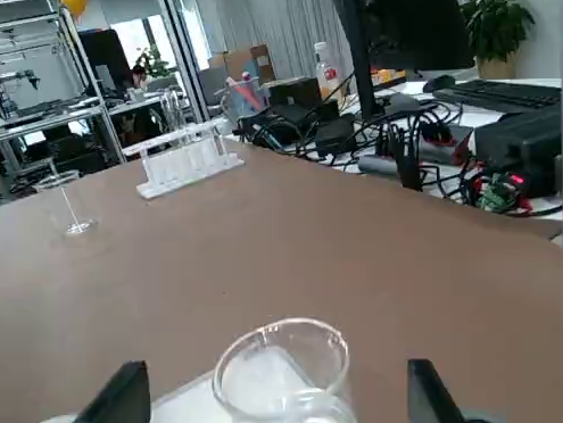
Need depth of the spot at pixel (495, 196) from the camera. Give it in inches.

19.8 in

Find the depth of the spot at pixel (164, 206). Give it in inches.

32.4 in

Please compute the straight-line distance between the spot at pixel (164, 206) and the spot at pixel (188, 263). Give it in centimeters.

28.6 cm

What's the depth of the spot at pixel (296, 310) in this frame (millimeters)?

409 mm

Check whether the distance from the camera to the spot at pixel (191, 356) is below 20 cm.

no

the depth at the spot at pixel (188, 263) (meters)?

0.564 m

